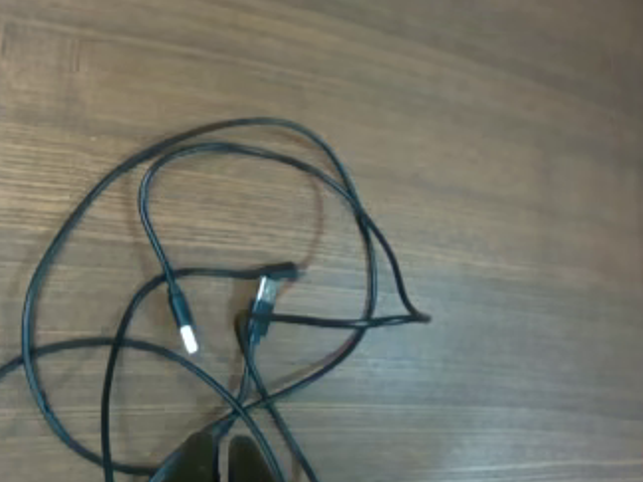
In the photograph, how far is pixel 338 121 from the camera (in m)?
0.392

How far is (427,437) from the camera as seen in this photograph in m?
0.389

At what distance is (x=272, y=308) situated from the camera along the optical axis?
1.130 ft

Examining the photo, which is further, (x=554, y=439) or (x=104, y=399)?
(x=554, y=439)

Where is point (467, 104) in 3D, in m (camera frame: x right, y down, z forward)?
(0.097, -0.093, 0.454)

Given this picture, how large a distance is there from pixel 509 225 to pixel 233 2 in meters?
0.234

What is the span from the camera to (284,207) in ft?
1.184

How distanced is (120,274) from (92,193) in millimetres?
42

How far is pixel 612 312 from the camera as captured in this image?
49.8cm

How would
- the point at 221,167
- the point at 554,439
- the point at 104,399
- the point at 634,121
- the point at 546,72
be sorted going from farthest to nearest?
the point at 634,121 > the point at 546,72 > the point at 554,439 > the point at 221,167 > the point at 104,399

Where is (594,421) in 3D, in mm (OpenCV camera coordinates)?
(184, 124, 469)

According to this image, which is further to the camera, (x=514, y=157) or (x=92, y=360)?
(x=514, y=157)

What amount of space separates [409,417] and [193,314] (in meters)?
0.146

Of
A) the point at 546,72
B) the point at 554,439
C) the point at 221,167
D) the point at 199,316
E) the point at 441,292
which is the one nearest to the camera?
the point at 199,316

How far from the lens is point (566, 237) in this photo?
0.486m

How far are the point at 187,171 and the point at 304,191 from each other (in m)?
0.072

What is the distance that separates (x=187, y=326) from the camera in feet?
1.026

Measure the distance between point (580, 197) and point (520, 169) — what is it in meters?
0.061

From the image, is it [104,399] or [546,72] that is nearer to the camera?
[104,399]

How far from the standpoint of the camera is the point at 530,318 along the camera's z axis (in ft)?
1.482

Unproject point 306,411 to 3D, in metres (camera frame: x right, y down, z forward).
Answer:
(-0.009, 0.091, 0.347)

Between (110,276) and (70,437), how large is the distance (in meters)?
0.076

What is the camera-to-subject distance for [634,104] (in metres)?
0.559
